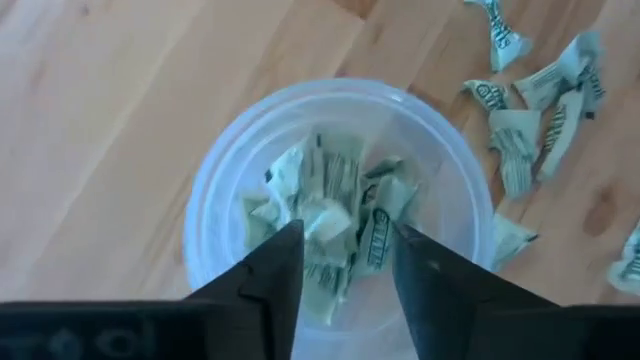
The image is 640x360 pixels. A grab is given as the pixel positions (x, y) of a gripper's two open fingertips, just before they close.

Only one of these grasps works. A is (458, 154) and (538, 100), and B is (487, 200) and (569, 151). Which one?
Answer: A

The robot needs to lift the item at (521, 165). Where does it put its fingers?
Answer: [[459, 141], [540, 120]]

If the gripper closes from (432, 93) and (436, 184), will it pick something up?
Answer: No

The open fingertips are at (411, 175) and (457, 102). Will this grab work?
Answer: Yes

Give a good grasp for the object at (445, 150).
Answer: [[396, 191], [466, 85]]

